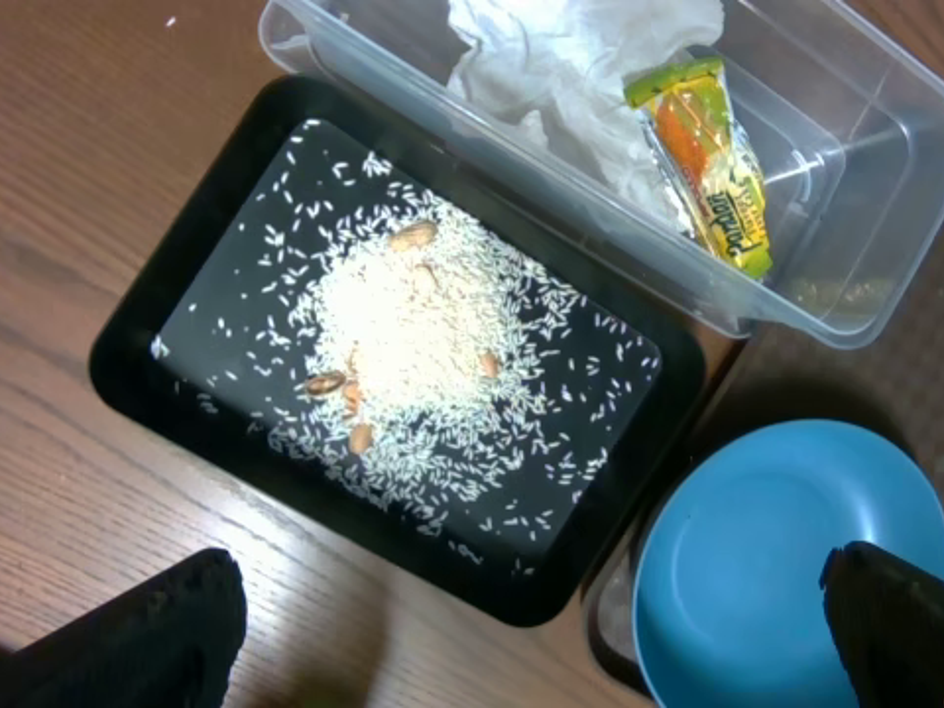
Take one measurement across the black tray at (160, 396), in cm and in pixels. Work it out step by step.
True size ≈ 29.8 cm
Edges: (179, 214), (638, 498)
Apparent size = √((638 - 179)² + (498 - 214)²) = 540 px
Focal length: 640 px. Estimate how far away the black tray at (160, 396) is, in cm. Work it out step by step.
Distance from the camera = focal length · true size / apparent size = 640 · 29.8 / 540 = 35.3 cm
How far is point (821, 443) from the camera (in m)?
0.387
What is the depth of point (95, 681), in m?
0.064
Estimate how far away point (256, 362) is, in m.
0.345
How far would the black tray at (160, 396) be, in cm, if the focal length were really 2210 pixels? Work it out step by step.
Distance from the camera = focal length · true size / apparent size = 2210 · 29.8 / 540 = 122.0 cm
